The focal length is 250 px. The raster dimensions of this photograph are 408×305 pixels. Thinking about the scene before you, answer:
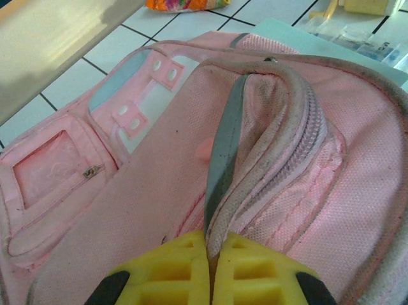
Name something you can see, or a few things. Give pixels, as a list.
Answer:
- backpack (159,190)

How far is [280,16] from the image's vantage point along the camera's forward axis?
1.246 feet

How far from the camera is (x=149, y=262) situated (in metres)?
0.07

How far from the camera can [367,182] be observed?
95 millimetres

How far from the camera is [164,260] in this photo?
0.07 meters

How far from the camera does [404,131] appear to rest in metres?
0.10

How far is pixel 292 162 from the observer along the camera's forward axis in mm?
92

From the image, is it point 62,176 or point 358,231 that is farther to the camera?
point 62,176

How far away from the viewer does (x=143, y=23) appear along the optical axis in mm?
467

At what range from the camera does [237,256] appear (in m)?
0.07

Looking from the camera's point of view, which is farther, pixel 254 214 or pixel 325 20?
pixel 325 20

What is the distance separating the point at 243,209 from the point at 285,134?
0.099 ft

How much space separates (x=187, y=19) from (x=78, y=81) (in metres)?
0.22

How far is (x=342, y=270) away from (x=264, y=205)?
3.5cm

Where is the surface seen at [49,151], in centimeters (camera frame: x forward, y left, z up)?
(30.5, 18.6, 0.3)

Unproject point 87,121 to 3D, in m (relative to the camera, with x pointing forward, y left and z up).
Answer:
(0.304, 0.140, 0.039)

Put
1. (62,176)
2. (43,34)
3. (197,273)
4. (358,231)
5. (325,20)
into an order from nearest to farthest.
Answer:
1. (197,273)
2. (358,231)
3. (62,176)
4. (325,20)
5. (43,34)

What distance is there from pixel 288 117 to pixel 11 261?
10.48 inches
